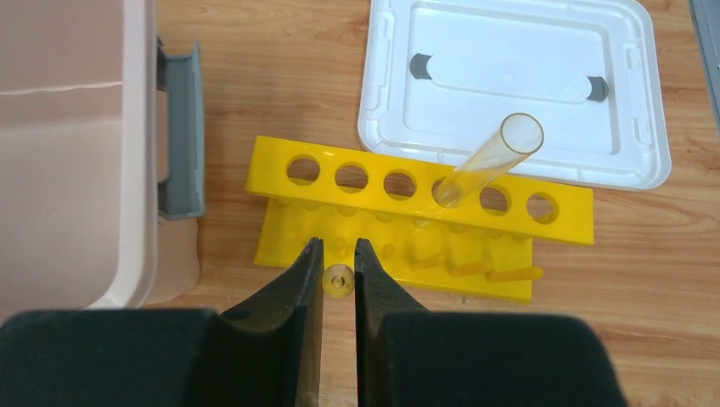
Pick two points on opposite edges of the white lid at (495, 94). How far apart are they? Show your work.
Physical size ≈ 29.7 cm
Opposite edges: (362, 94), (660, 94)
Size in the image = 660 − 362 = 298 px
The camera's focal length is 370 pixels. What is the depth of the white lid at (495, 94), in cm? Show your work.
Distance = focal length × physical size ÷ size in the image = 370 × 29.7 ÷ 298 = 36.9 cm
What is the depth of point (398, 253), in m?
0.30
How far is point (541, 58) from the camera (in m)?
0.38
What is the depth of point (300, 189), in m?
0.23
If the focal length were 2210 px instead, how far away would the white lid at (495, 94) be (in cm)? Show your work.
Distance = focal length × physical size ÷ size in the image = 2210 × 29.7 ÷ 298 = 220.3 cm
